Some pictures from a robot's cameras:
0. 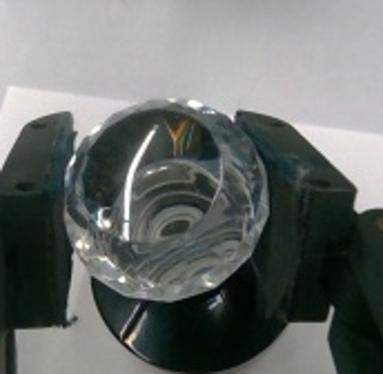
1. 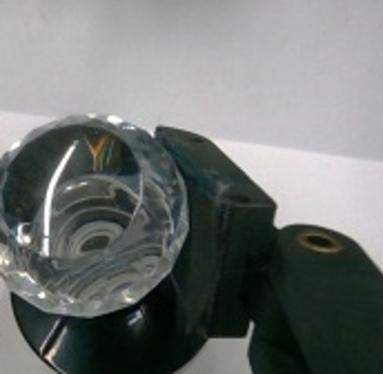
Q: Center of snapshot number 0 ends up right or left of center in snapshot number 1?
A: Left.
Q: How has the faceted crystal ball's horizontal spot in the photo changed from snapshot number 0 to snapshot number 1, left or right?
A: Left.
